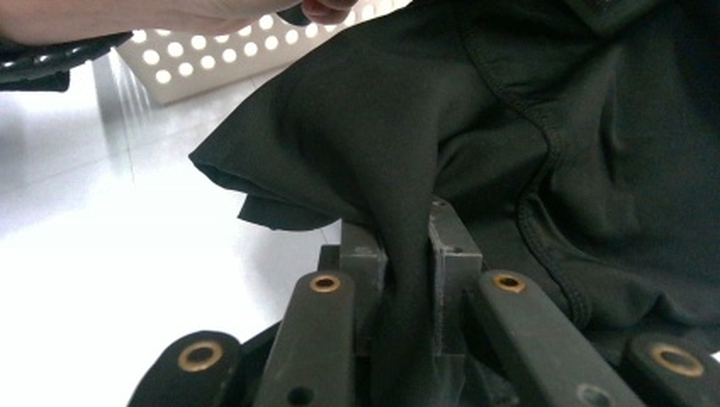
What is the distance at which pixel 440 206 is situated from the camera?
0.106 metres

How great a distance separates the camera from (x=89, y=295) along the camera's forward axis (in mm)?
190

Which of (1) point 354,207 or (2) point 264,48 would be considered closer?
(1) point 354,207

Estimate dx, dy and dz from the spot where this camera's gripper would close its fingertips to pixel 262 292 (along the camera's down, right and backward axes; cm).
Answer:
(3.9, -5.8, -7.4)

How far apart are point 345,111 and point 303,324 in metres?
0.065

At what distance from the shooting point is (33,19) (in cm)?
14.8

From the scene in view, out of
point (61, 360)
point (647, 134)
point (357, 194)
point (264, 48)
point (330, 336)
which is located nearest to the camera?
point (330, 336)

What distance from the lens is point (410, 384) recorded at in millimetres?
78

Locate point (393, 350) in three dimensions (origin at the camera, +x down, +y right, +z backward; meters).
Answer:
(0.031, 0.007, -0.078)

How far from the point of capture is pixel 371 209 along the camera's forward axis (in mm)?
92

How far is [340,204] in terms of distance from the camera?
9.8cm

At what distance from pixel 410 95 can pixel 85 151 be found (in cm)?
23.6

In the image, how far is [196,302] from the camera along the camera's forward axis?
0.607 feet

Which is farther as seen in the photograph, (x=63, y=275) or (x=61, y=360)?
(x=63, y=275)

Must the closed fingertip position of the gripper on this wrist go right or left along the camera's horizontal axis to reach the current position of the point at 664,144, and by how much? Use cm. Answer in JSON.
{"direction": "right", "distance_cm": 11.4}

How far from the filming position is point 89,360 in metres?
0.172

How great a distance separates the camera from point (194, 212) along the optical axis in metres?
0.214

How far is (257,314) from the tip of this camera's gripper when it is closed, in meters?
0.102

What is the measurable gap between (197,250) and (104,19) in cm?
11.5

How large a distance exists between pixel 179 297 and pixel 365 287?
5.67 inches

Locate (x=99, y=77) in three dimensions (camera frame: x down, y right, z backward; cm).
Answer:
(-9.7, -20.0, -28.1)

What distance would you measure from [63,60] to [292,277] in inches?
5.77

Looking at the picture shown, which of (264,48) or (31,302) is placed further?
(264,48)

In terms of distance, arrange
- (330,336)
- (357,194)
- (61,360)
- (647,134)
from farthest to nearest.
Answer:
(61,360)
(647,134)
(357,194)
(330,336)

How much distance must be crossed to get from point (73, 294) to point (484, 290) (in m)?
0.213

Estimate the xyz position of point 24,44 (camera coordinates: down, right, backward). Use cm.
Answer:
(-6.8, -14.4, -15.8)

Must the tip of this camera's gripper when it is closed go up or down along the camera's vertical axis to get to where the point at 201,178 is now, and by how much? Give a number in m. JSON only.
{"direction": "up", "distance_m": 0.021}
